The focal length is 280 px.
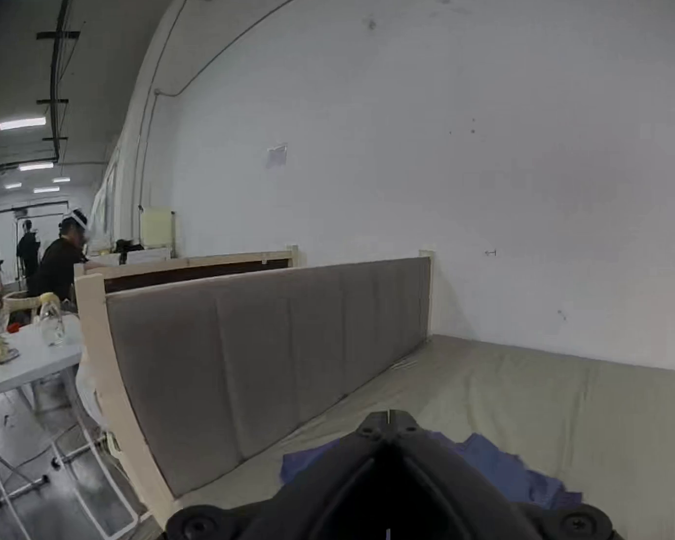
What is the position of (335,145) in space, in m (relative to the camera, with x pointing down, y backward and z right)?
(-0.714, -1.509, -0.029)

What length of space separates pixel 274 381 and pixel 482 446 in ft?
1.46

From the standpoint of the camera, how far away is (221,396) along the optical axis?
0.42m

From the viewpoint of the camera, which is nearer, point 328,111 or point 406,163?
point 406,163

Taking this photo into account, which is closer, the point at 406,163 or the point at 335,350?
the point at 335,350

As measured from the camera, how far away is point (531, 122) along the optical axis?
0.86m

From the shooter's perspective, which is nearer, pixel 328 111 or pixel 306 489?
pixel 306 489

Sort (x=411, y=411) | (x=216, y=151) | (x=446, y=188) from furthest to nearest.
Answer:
(x=216, y=151)
(x=446, y=188)
(x=411, y=411)

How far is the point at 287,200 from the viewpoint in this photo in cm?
177.9

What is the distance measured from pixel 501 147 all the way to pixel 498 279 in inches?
22.72

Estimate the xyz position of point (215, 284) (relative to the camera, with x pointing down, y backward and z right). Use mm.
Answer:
(20, -425, -198)

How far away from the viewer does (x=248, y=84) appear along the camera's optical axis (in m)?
2.08

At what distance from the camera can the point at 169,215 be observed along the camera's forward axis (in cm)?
303.7

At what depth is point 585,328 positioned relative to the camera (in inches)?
30.79

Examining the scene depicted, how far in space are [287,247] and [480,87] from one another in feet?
4.68

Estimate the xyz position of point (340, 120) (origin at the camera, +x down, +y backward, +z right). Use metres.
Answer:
(-0.867, -1.482, -0.013)

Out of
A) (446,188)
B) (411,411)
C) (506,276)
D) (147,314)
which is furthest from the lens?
(446,188)

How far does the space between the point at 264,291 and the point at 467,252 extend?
922mm

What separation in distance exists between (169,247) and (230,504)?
11.108 feet

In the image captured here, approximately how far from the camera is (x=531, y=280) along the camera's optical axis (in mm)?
930

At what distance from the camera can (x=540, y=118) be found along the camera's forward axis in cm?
83.9

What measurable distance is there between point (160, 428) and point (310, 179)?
1.53m

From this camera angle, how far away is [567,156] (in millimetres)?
791
